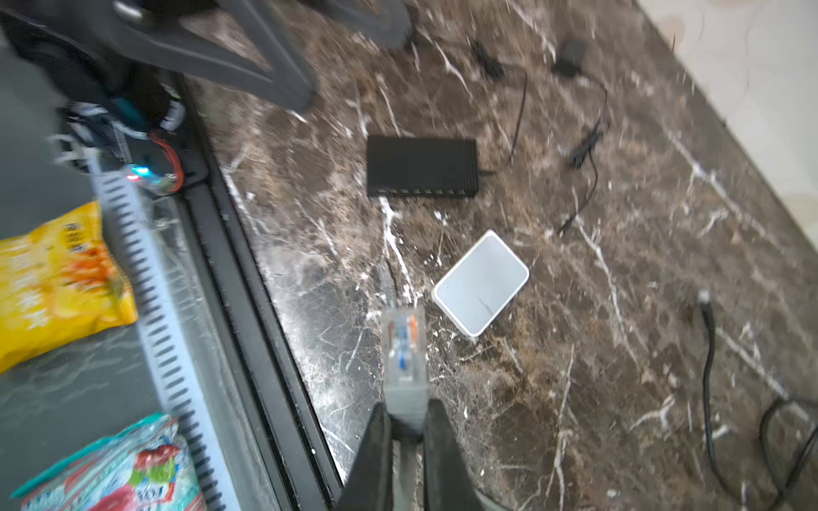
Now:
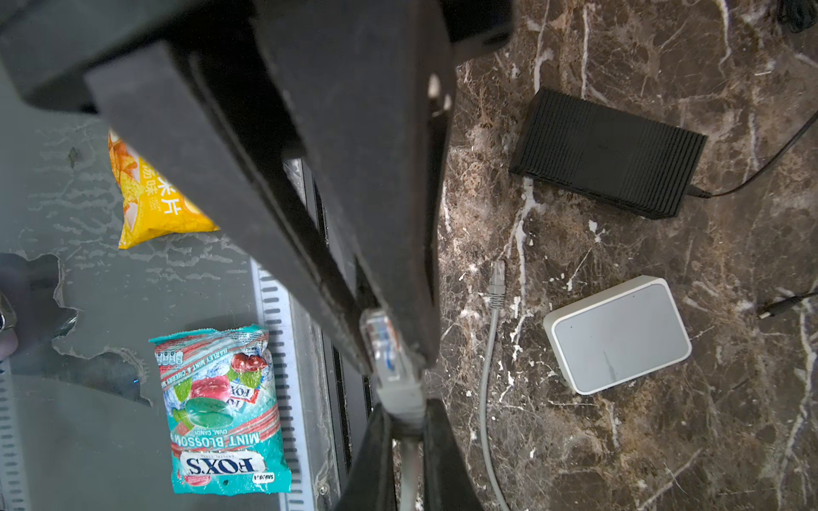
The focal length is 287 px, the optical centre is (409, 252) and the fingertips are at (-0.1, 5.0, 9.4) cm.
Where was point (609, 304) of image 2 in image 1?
[465, 261]
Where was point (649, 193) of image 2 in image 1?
[458, 181]
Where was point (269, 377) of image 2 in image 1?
[185, 463]
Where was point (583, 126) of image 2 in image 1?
[401, 151]
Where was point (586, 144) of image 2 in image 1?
[408, 162]
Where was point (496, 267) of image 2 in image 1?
[381, 267]
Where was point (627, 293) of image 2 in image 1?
[473, 249]
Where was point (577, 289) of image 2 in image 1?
[445, 263]
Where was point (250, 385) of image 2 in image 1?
[163, 480]
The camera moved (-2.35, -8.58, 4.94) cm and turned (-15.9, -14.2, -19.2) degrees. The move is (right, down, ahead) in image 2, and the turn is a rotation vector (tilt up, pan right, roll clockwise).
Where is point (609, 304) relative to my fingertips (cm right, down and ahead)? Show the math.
Match in image 1: (465, 261)
Lens distortion: small
With the camera's turn undone = (465, 261) rotated by (15.9, 14.2, 19.2) degrees = (553, 211)
Disparity in y = 211 - 304 = -93 px
Pixels from centre = 211 - 252 = -41 px
Depth = (focal length * move down - pixels from centre * move ahead) / disparity = (287 * (-8.58) - (-41) * 4.94) / (-93) = (-2462.46 - (-202.54)) / (-93) = -2259.92 / (-93) = 24.3 cm
Right of the camera: about 17.0 cm
Down from the camera: about 4.1 cm
From the fingertips = (right, down, depth) - fingertips = (17.0, 4.1, 24.3) - (-0.1, 5.0, 9.4) = (17.1, -0.9, 14.9) cm
Would the fingertips close on that exact spot? no
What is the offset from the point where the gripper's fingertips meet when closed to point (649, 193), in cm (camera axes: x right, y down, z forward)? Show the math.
Match in image 1: (458, 181)
Lens distortion: small
With the camera's turn undone = (458, 181) rotated by (15.9, 14.2, 19.2) degrees = (587, 116)
Disparity in y = 116 - 193 = -77 px
Pixels from centre = 116 - 252 = -136 px
Depth = (focal length * move down - pixels from centre * move ahead) / disparity = (287 * (-8.58) - (-136) * 4.94) / (-77) = (-2462.46 - (-671.84)) / (-77) = -1790.62 / (-77) = 23.3 cm
Right of the camera: about 19.5 cm
Down from the camera: about -4.5 cm
From the fingertips = (right, down, depth) - fingertips = (19.5, -4.5, 23.3) - (-0.1, 5.0, 9.4) = (19.6, -9.5, 13.9) cm
Would the fingertips close on that exact spot? no
